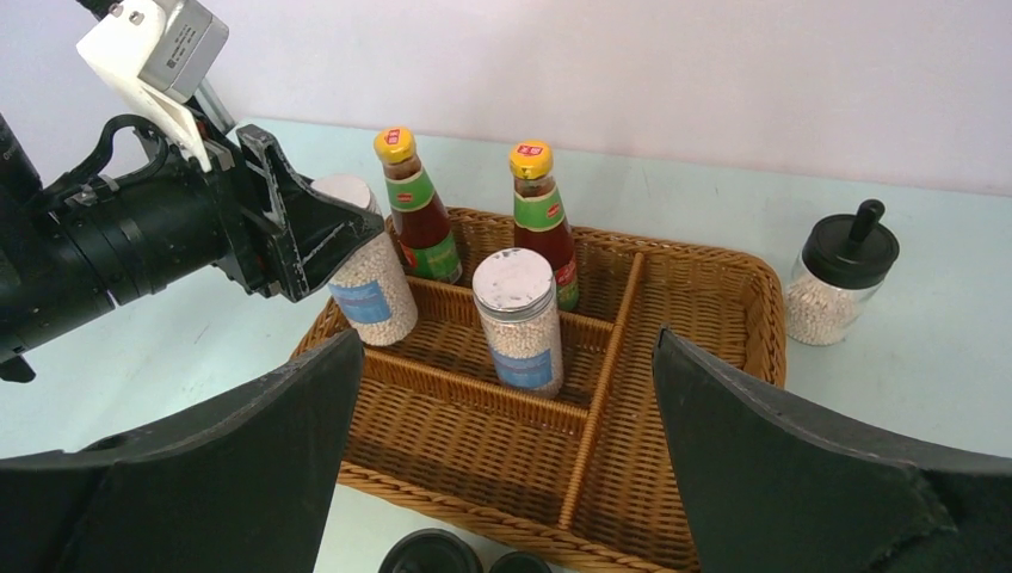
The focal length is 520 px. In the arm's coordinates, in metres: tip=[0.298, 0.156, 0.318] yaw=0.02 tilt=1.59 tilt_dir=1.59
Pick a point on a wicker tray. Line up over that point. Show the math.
Wicker tray: at (542, 472)
Going straight down, the gripper lands at: (564, 552)
Gap right in the image ≈ -0.018 m
Gap up in the image ≈ 0.073 m
Image right, in the arm's axes = (cos(yaw), sin(yaw)) = (cos(0.02), sin(0.02)) = (1.000, 0.020)
Image up, in the arm's axes = (-sin(yaw), cos(yaw)) = (-0.020, 1.000)
Move = gap right × image right + gap up × image up = -0.018 × (1.000, 0.020) + 0.073 × (-0.020, 1.000) = (-0.019, 0.073) m
New position = tip + move = (0.298, 0.156) + (-0.019, 0.073) = (0.279, 0.229) m
Distance to move = √((-0.019)² + 0.073²) = 0.075 m
Lined up before moving (within 0.02 m)? 0.075 ≥ 0.02, so no
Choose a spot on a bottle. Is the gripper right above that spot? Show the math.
Bottle: at (423, 229)
Going straight down, the gripper lands at: (564, 552)
Gap right in the image ≈ -0.108 m
Gap up in the image ≈ 0.259 m
Image right, in the arm's axes = (cos(yaw), sin(yaw)) = (cos(0.02), sin(0.02)) = (1.000, 0.020)
Image up, in the arm's axes = (-sin(yaw), cos(yaw)) = (-0.020, 1.000)
Move = gap right × image right + gap up × image up = -0.108 × (1.000, 0.020) + 0.259 × (-0.020, 1.000) = (-0.113, 0.257) m
New position = tip + move = (0.298, 0.156) + (-0.113, 0.257) = (0.185, 0.413) m
Distance to move = √((-0.113)² + 0.257²) = 0.281 m
Lined up (within 0.02 m)? 0.281 ≥ 0.02, so no
